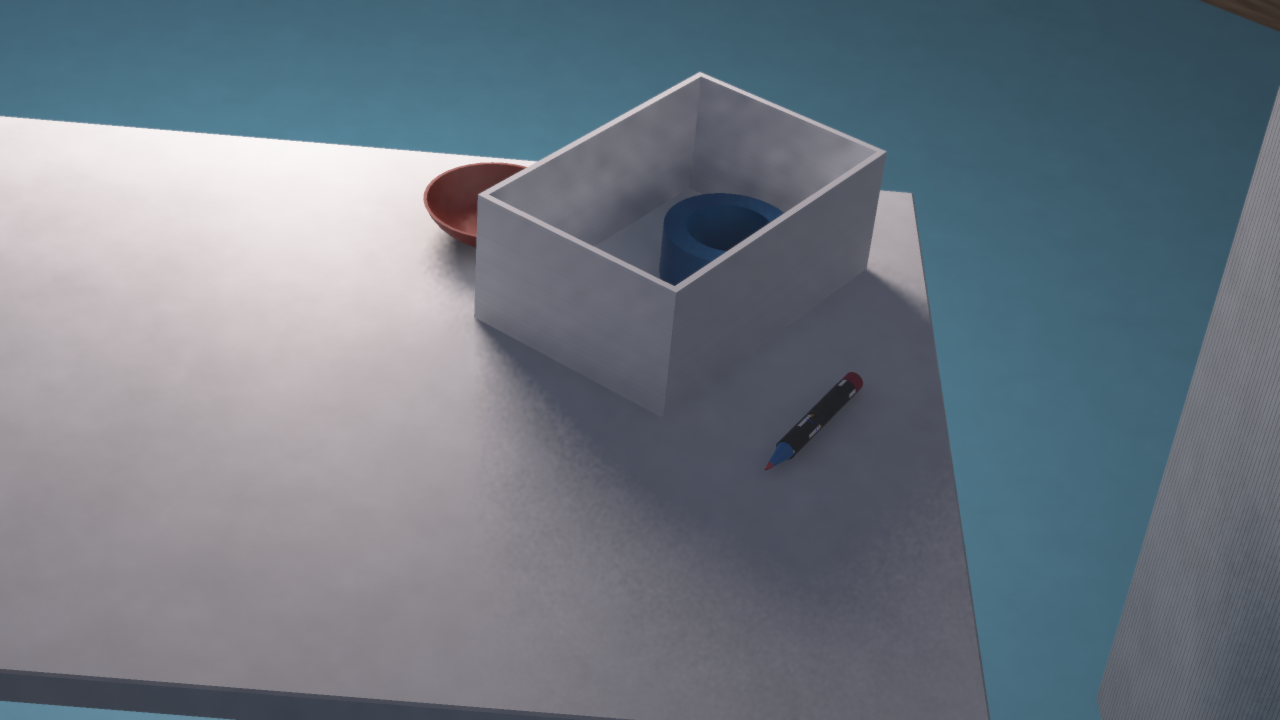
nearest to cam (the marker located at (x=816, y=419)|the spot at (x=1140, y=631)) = the marker located at (x=816, y=419)
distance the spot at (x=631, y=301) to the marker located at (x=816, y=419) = 0.6 feet
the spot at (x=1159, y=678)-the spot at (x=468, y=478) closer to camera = the spot at (x=468, y=478)
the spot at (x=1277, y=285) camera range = 5.8 feet
